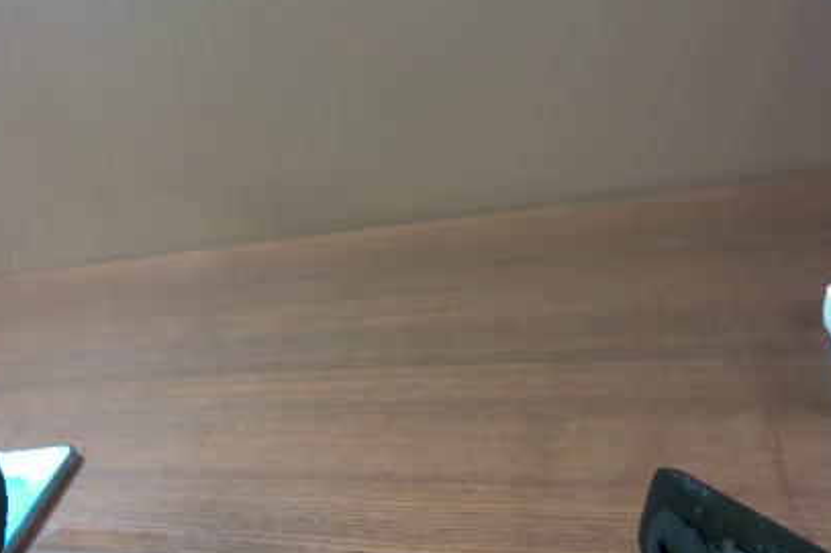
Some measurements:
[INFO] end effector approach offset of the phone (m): 0.260
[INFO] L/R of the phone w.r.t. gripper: left
